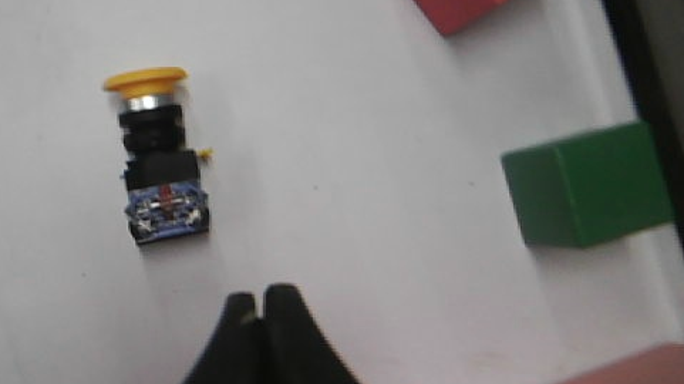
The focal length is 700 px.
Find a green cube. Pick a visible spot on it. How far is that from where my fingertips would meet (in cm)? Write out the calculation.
Where the fingertips would meet: at (276, 345), depth ≈ 11.7 cm
Green cube: at (586, 189), depth ≈ 31.2 cm
Forward = object depth - fingertip depth = 31.2 - 11.7 = 19.5 cm
Right of the fingertips ≈ 14.2 cm
Down from the fingertips ≈ -1.6 cm
Total distance = √(forward² + right² + down²) = √(19.5² + 14.2² + (-1.6)²) = 24.2 cm
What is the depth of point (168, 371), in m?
0.331
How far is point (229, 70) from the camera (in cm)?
34.3
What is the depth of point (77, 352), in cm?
32.5
